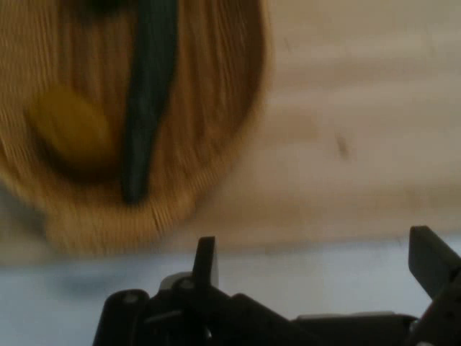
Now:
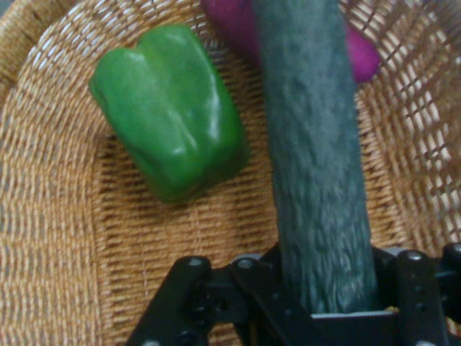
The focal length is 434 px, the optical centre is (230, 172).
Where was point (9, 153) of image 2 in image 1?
out of view
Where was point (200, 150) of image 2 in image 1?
out of view
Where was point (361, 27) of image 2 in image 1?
out of view
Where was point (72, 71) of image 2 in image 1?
out of view
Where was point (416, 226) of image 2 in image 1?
[225, 39]
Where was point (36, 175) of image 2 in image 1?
out of view
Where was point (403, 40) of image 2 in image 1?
out of view
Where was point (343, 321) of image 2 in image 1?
on the gripper
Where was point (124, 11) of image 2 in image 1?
out of view
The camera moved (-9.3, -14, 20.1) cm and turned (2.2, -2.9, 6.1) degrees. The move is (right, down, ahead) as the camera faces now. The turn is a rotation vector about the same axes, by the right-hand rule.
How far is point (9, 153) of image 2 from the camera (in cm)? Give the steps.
Same point in image 1: out of view, so can't triangulate
Depth by eye ≈ 23.9 cm
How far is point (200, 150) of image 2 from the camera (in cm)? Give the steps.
Same point in image 1: out of view, so can't triangulate
Depth by eye ≈ 20.7 cm
